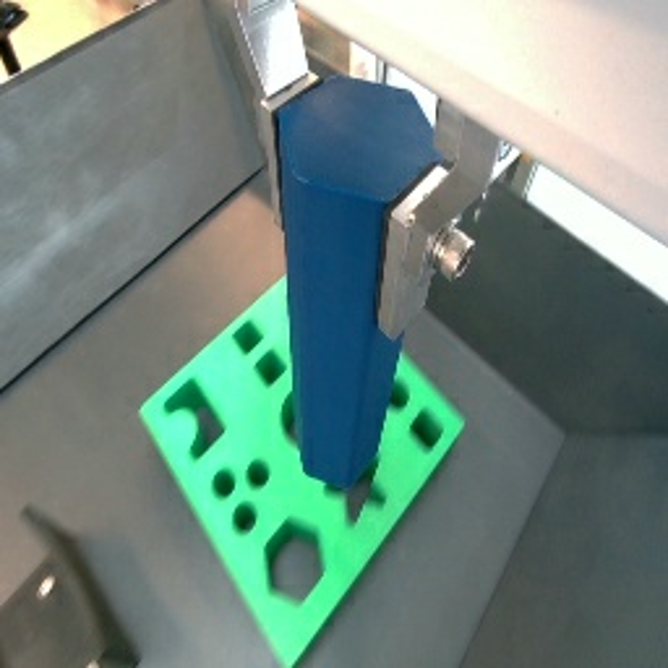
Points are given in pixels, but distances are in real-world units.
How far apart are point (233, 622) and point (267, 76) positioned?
14.12 inches

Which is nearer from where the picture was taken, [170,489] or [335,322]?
[335,322]

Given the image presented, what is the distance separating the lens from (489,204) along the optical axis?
0.413m

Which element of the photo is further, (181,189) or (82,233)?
(181,189)

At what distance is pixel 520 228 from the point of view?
1.313 feet

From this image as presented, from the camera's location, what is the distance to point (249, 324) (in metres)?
0.454

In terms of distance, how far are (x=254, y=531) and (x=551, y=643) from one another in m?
0.252

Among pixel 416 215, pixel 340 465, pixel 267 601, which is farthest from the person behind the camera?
pixel 267 601

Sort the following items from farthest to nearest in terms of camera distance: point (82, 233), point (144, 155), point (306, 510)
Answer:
point (144, 155)
point (82, 233)
point (306, 510)

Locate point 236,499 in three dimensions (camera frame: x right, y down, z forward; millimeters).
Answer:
(-82, 113, 368)

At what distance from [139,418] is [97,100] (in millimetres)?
310

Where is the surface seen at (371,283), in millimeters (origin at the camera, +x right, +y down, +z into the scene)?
(15, -13, 134)

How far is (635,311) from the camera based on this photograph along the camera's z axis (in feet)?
1.165

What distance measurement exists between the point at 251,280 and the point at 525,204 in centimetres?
32.9

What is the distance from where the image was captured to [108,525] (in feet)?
1.326

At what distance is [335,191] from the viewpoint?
4.63 inches

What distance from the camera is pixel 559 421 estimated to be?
452 millimetres

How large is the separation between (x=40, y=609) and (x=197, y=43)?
544mm

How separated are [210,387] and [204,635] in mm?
171

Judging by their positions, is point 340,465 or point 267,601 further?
point 267,601

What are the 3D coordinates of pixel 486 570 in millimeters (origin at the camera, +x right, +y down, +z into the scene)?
(155, 172, 392)

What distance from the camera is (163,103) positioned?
551 mm

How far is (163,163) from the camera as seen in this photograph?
1.811 feet
